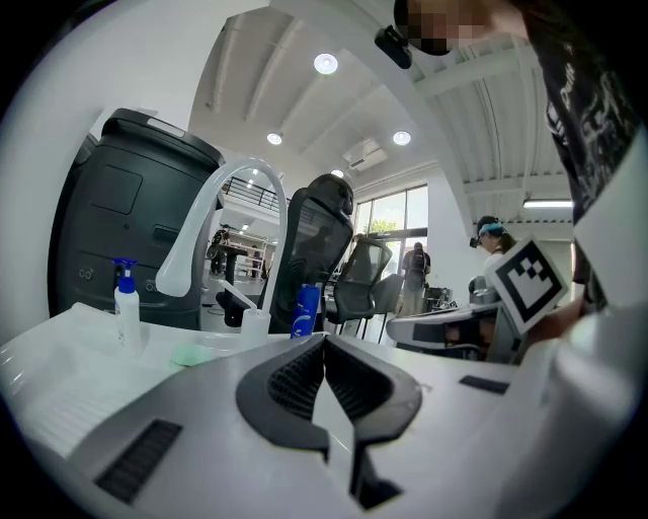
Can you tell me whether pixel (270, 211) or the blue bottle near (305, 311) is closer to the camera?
blue bottle near (305, 311)

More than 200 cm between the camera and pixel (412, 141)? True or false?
True

